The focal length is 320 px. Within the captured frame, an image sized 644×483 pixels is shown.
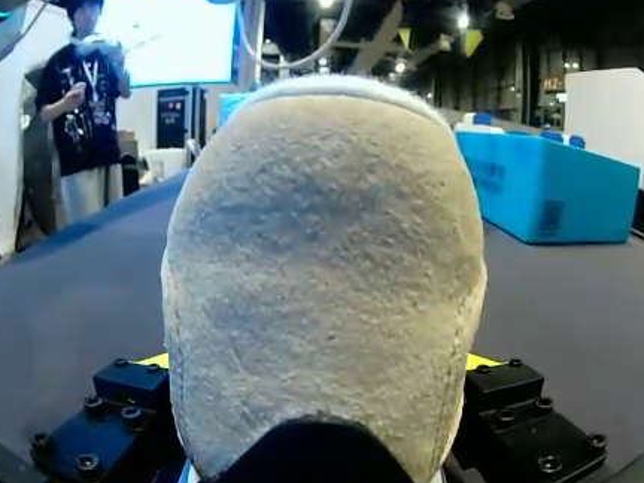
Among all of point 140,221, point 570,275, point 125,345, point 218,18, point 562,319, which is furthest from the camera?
point 218,18

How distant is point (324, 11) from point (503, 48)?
390.6 cm

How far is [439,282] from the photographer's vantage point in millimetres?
58

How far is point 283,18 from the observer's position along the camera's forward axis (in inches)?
201.42

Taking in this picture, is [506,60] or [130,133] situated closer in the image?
[130,133]

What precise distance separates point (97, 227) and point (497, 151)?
23.28 inches

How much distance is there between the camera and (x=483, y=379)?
0.245 ft

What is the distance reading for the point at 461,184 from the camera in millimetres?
60

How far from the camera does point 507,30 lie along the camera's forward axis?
472.3cm

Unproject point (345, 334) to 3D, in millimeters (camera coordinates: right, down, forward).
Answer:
(4, 16, 54)

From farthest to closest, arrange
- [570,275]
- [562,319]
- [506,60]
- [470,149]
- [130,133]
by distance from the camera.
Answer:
[506,60]
[130,133]
[470,149]
[570,275]
[562,319]

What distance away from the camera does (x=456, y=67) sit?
5.727 m

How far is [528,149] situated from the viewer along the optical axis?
1.112 feet

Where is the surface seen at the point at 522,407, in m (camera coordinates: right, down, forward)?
(0.054, 0.045, 0.063)

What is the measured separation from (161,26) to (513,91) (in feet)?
20.947

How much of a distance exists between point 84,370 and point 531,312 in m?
0.308

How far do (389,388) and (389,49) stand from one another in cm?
693.7

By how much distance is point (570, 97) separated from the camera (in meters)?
3.942

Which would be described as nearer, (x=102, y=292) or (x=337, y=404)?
(x=337, y=404)

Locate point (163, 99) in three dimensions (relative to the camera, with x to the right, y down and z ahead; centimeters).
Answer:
(-251.2, -223.1, 413.5)

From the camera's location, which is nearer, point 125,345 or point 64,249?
point 125,345

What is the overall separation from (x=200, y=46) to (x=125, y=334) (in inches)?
75.01

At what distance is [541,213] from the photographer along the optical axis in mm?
339
